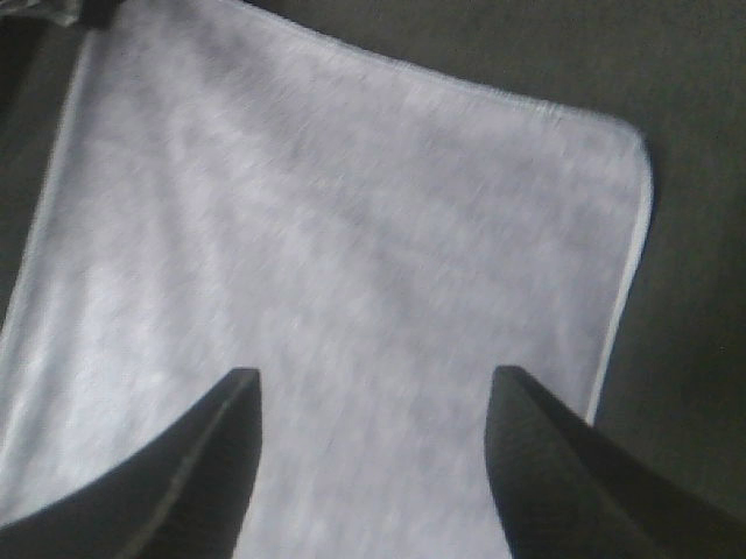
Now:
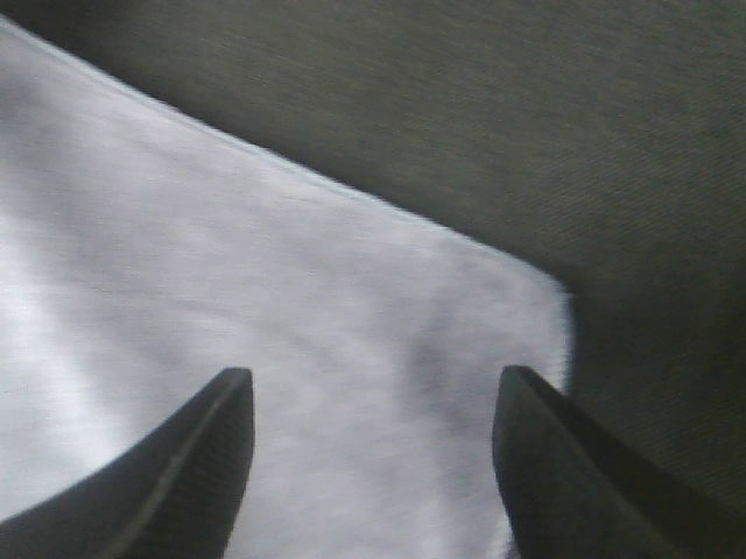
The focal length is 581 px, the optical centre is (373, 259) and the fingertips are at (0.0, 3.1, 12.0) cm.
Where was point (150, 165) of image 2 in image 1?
[331, 89]
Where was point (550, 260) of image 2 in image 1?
[629, 107]
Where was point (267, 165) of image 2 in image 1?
[411, 77]
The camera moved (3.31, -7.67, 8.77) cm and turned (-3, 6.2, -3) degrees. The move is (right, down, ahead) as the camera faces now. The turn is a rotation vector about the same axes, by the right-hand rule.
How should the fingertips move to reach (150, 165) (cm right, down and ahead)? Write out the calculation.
Match in image 1: (331, 89)
Lens distortion: small
Corrected for the turn = (331, 89) rotated by (3, -6.2, 3) degrees = (276, 49)
Parallax in x = 276 - 150 = 126 px
Pixels from centre = 276 - 373 = -97 px
Depth = (focal length * move right - pixels from centre * move ahead) / parallax = (581 * 3.31 - (-97) * 8.77) / 126 = (1923.11 - (-850.69)) / 126 = 2773.8 / 126 = 22.0 cm
Right of the camera: about -8.3 cm
Down from the camera: about -3.5 cm
Offset = (right, down, depth) - fingertips = (-8.3, -3.5, 22.0) - (0.0, 3.1, 12.0) = (-8.3, -6.6, 10.0) cm
Would the fingertips close on that exact spot? no
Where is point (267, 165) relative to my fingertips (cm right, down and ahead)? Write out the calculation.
Match in image 1: (411, 77)
Lens distortion: small
Corrected for the turn = (411, 77) rotated by (3, -6.2, 3) degrees = (359, 44)
Parallax in y = 44 - 165 = -121 px
Pixels from centre = 44 - 259 = -215 px
Depth = (focal length * move down - pixels from centre * move ahead) / parallax = (581 * (-7.67) - (-215) * 8.77) / (-121) = (-4456.27 - (-1885.55)) / (-121) = -2570.72 / (-121) = 21.2 cm
Right of the camera = (x - centre x) * depth / focal length = (267 - 373) * 21.2 / 581 = -3.9 cm
Down from the camera = (y - centre y) * depth / focal length = (165 - 259) * 21.2 / 581 = -3.4 cm
Offset = (right, down, depth) - fingertips = (-3.9, -3.4, 21.2) - (0.0, 3.1, 12.0) = (-3.9, -6.5, 9.2) cm
Would the fingertips close on that exact spot? no
